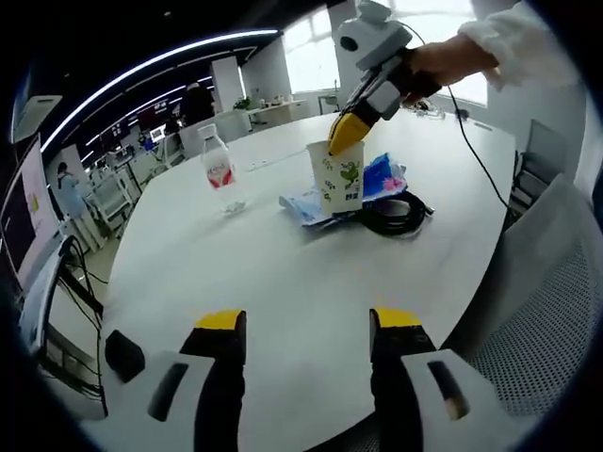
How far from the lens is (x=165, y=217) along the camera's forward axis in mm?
422

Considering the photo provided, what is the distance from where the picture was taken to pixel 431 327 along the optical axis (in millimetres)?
152

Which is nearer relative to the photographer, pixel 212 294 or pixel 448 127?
pixel 212 294

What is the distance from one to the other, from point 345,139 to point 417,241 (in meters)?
0.17

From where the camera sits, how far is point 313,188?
0.37m

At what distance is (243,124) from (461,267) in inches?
53.69

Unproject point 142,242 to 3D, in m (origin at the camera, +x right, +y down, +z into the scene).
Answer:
(-0.394, 0.045, 0.351)

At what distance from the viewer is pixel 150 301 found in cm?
21.9

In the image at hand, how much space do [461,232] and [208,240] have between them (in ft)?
1.37

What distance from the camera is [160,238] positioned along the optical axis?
1.140 ft

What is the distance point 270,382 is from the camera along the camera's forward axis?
137mm

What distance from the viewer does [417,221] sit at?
0.25 metres

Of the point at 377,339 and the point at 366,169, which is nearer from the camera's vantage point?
the point at 377,339

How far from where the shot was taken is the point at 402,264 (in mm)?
222

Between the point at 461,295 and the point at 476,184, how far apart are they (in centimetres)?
32.3

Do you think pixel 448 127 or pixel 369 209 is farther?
pixel 448 127

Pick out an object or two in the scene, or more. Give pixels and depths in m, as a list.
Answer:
- paper cup (340, 178): 0.210 m

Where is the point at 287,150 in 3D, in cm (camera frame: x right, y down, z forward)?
(-6.7, -24.7, 63.5)
